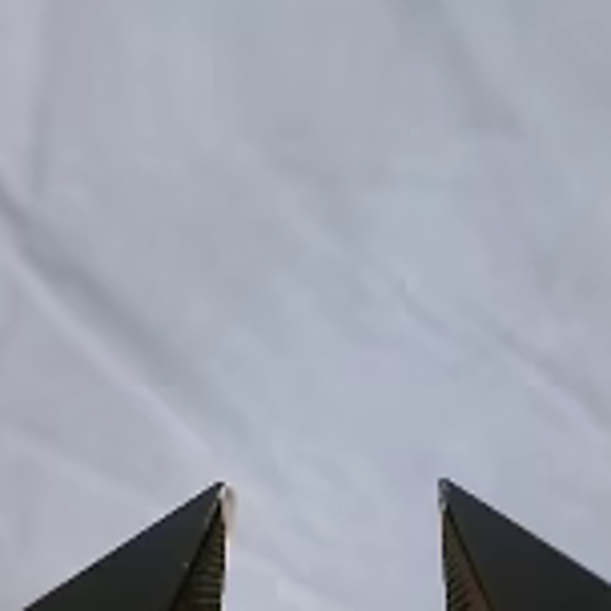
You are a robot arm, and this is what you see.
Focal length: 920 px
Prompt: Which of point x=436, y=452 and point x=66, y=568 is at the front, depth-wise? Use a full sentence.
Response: Between point x=436, y=452 and point x=66, y=568, the one closer to the camera is point x=436, y=452.

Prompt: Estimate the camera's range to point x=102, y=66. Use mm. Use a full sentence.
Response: Relative to the camera, point x=102, y=66 sits at a depth of 361 mm.

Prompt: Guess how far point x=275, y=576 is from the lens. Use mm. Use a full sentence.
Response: The range from the camera to point x=275, y=576 is 365 mm.

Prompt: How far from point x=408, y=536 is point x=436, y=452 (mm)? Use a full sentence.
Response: The distance from point x=436, y=452 to point x=408, y=536 is 36 mm.

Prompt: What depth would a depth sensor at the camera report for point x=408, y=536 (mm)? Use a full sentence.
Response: The image puts point x=408, y=536 at a depth of 343 mm.

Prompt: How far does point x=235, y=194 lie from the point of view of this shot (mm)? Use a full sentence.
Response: The depth of point x=235, y=194 is 351 mm.

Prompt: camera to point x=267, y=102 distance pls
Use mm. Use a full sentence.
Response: The range from the camera to point x=267, y=102 is 341 mm.

